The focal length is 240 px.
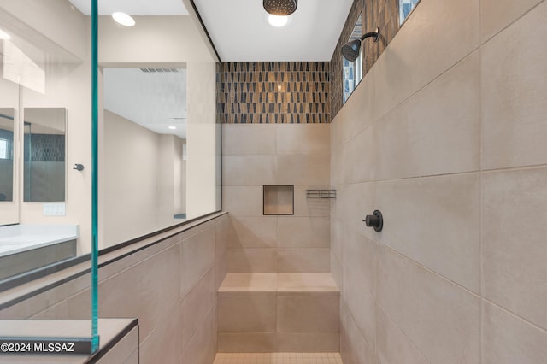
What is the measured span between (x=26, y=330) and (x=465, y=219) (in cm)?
93

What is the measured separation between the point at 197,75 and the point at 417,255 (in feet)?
5.53

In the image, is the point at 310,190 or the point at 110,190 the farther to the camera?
the point at 310,190

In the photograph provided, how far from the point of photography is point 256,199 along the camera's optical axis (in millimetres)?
2430

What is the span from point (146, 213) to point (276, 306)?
56.2 inches

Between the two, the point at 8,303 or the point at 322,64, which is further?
the point at 322,64

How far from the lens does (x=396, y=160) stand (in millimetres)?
1005

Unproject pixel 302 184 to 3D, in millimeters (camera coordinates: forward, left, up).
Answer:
(2438, -288, -22)

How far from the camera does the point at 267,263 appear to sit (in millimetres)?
2420

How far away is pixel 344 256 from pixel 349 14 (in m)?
1.78

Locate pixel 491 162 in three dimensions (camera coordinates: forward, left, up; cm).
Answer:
(54, -49, 4)

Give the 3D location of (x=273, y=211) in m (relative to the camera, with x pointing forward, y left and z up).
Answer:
(2.52, 0.00, -0.31)

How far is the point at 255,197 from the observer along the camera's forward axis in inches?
95.6

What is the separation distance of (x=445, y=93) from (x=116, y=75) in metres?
1.12

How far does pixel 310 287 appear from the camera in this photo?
2094 mm

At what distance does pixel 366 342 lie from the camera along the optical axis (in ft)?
4.42

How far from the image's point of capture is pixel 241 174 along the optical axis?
2434mm

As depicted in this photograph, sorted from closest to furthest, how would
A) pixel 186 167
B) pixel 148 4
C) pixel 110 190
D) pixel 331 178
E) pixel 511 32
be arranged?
pixel 511 32 < pixel 110 190 < pixel 148 4 < pixel 186 167 < pixel 331 178

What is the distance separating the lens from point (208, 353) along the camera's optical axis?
5.60 ft

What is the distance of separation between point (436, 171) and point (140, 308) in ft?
3.56

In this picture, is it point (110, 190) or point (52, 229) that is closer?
point (52, 229)

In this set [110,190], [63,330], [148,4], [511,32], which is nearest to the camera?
[63,330]

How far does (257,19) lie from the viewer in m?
1.80
